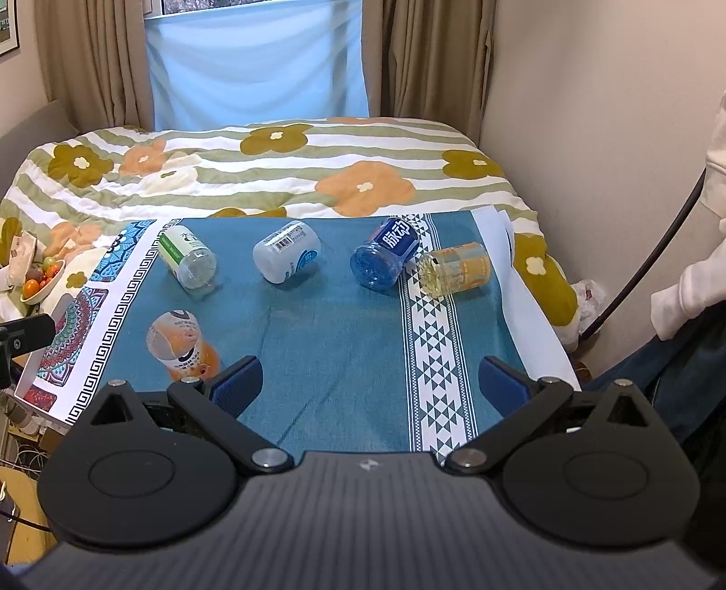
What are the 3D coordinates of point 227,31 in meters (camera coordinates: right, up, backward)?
(-0.666, 1.189, -1.168)

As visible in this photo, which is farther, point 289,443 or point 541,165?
point 541,165

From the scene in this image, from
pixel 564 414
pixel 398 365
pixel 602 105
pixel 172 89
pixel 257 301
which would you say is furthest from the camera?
pixel 172 89

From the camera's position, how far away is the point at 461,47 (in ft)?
3.975

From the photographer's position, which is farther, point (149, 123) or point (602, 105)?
point (149, 123)

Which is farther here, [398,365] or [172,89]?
[172,89]

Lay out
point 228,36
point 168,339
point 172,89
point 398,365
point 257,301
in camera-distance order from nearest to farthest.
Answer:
point 168,339, point 398,365, point 257,301, point 228,36, point 172,89

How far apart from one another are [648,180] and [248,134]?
1.328 m

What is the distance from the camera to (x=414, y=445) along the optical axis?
30.7 cm

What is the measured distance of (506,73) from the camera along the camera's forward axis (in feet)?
3.573

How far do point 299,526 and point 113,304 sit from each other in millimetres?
528

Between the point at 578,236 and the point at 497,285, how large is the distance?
24.31 inches

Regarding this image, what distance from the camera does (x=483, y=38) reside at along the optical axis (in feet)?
3.599

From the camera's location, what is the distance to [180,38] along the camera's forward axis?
112.9 centimetres

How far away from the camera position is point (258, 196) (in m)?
0.925

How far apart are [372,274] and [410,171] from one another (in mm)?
697

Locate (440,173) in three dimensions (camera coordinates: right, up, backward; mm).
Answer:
(232, 346, -1019)

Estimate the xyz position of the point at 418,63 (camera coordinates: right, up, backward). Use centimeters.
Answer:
(22.5, 97.8, -127.3)

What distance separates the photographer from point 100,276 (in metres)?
0.444

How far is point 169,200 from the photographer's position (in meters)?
0.920

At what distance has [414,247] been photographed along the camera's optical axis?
1.491 ft

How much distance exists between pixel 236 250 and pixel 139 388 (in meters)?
0.257

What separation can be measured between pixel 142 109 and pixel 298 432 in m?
1.799
